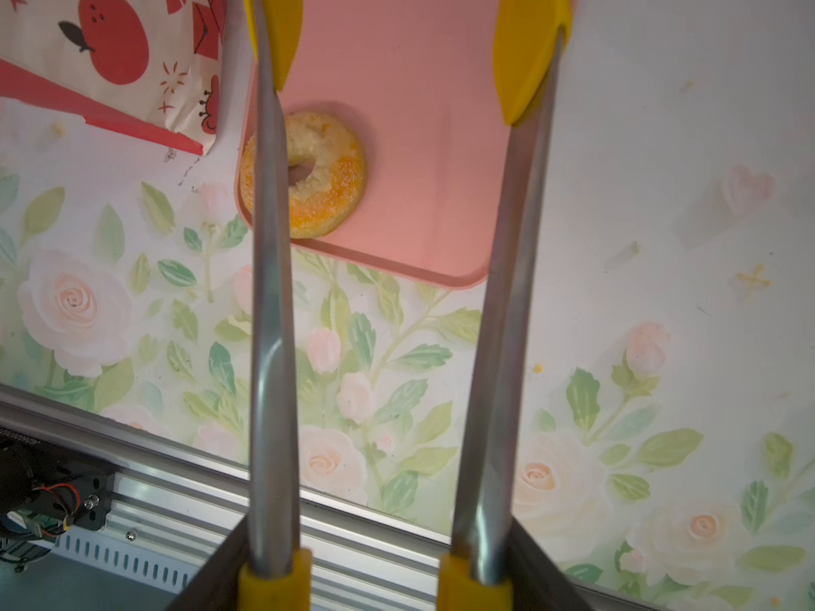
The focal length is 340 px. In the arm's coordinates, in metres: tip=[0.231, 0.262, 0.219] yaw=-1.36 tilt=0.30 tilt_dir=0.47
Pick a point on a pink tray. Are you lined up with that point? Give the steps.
Pink tray: pixel (394, 68)
Going straight down, the gripper lands at: (398, 339)
Offset right in the picture ≈ -0.005 m
Offset up in the picture ≈ 0.195 m
Picture right, in the arm's axes = (cos(yaw), sin(yaw)) = (cos(-1.36), sin(-1.36)) = (0.209, -0.978)
Picture up, in the arm's axes = (-sin(yaw), cos(yaw)) = (0.978, 0.209)
Move = offset right * picture right + offset up * picture up = -0.005 * (0.209, -0.978) + 0.195 * (0.978, 0.209) = (0.190, 0.046) m
New position = tip + move = (0.231, 0.262) + (0.190, 0.046) = (0.421, 0.308) m
Distance to move = sqrt(0.190^2 + 0.046^2) = 0.195 m
Lined up (within 0.02 m)? 0.195 >= 0.02, so no
